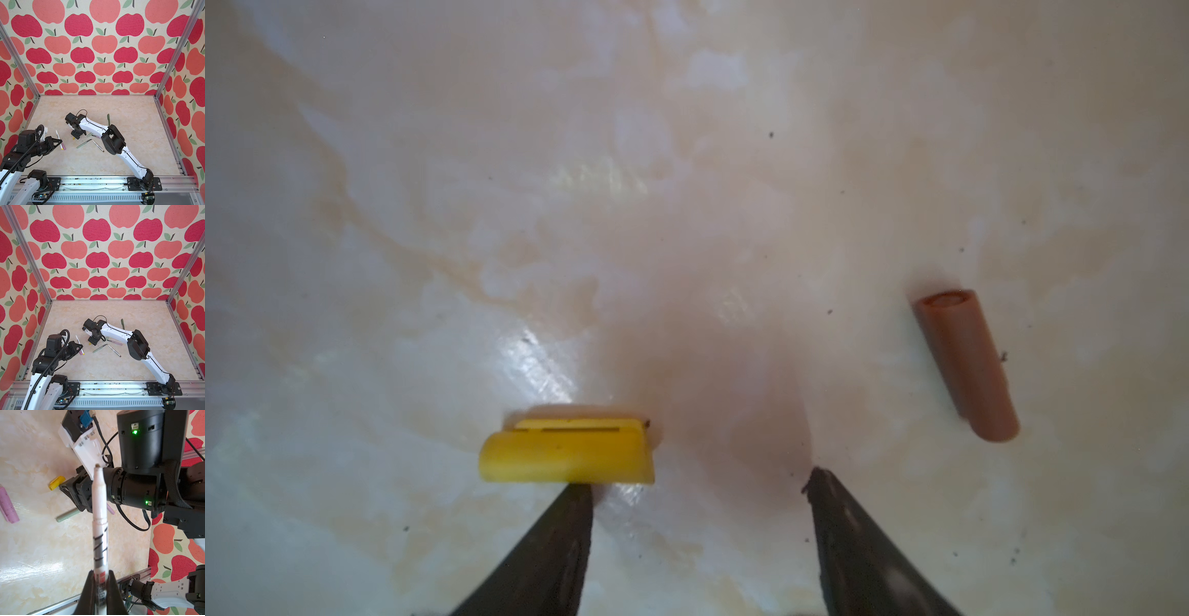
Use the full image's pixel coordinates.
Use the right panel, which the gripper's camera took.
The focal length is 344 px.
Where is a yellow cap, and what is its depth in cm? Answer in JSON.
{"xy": [567, 452], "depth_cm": 8.8}
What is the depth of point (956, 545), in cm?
11.1
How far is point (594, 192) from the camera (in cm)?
8.1
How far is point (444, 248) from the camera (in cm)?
8.2
